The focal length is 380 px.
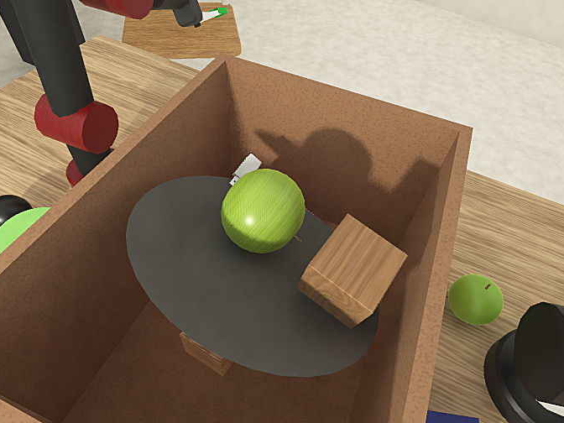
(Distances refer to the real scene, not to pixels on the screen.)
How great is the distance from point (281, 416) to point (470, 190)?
18.90 inches

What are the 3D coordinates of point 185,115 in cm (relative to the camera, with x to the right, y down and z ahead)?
(-10.4, -10.3, 41.0)

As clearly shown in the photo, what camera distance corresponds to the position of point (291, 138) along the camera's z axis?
0.497 meters

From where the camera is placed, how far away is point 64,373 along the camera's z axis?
0.370m

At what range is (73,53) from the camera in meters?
0.446

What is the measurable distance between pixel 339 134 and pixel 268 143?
104 mm

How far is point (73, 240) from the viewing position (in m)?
0.317

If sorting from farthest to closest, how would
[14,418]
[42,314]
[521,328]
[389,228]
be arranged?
[389,228]
[521,328]
[42,314]
[14,418]

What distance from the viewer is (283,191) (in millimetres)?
337

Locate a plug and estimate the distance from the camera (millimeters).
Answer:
(245, 168), 432 millimeters

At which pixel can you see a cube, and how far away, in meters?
(352, 272), 0.297 meters

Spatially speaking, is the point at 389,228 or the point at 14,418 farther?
the point at 389,228

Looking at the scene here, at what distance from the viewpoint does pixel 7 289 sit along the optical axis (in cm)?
27.2

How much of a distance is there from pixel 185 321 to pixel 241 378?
209mm

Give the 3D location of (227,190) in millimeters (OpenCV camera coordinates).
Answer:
(-61, -23, 424)

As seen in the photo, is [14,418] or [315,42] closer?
[14,418]

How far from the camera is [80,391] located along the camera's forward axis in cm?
40.9

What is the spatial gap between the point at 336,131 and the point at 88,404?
40.8cm

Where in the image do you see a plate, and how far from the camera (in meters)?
[237,284], 0.334 meters

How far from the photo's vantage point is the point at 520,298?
526mm
